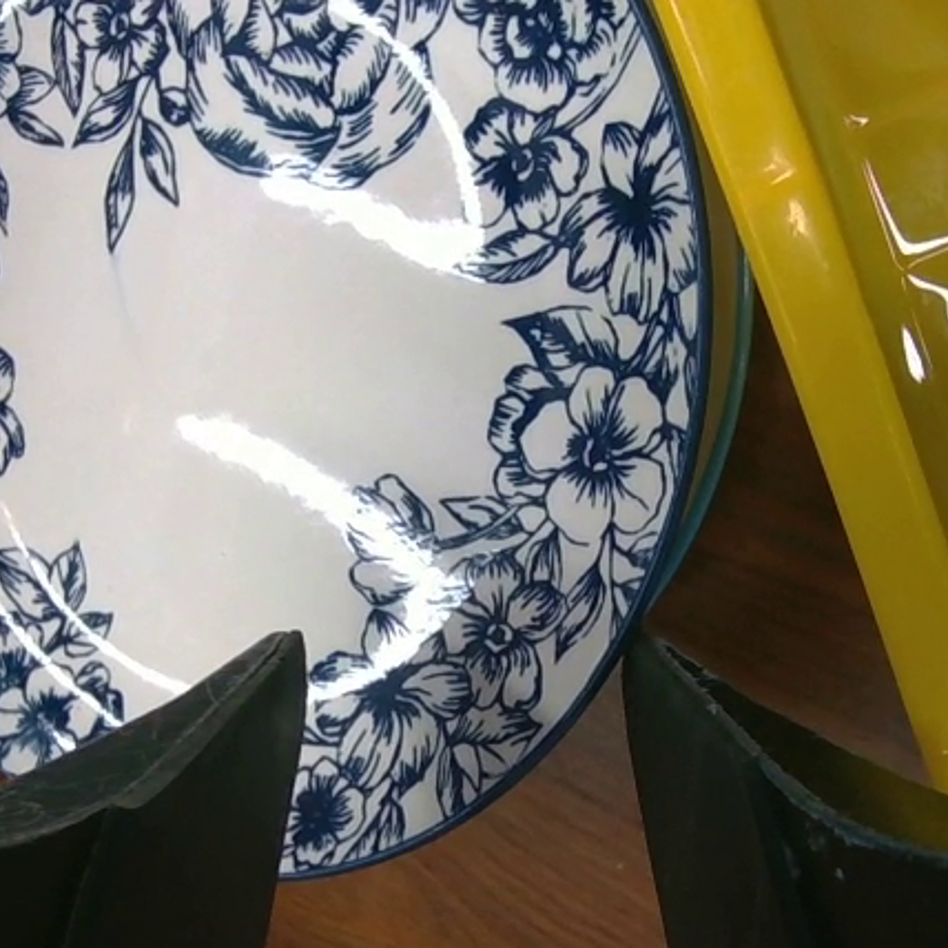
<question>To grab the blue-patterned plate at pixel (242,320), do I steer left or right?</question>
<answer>From what I can see, left.</answer>
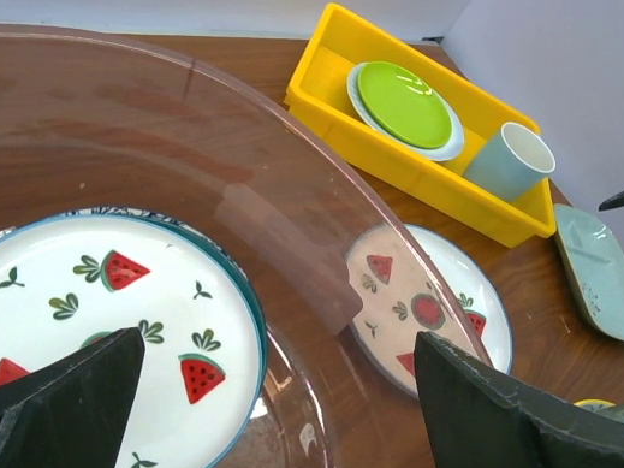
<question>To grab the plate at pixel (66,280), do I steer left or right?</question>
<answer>From what I can see, left.</answer>
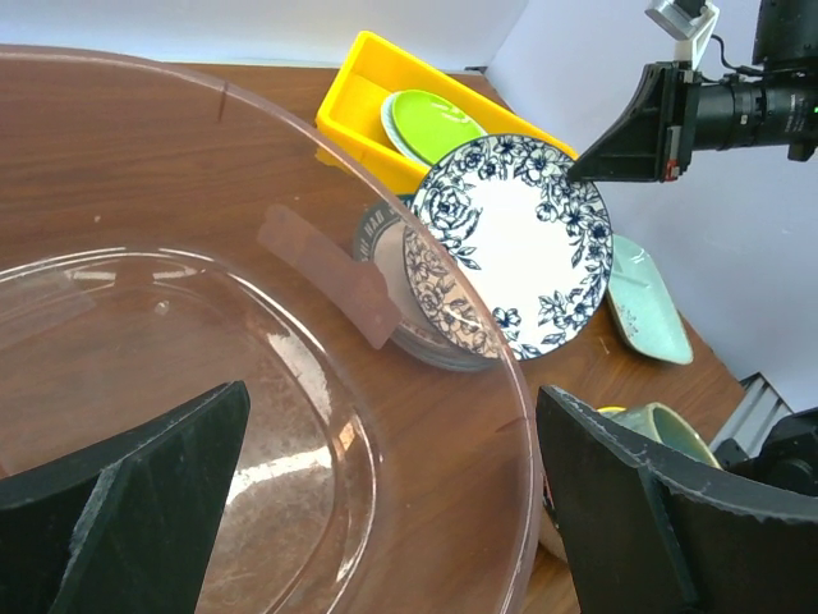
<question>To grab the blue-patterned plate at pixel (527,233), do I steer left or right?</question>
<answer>From what I can see, right.</answer>
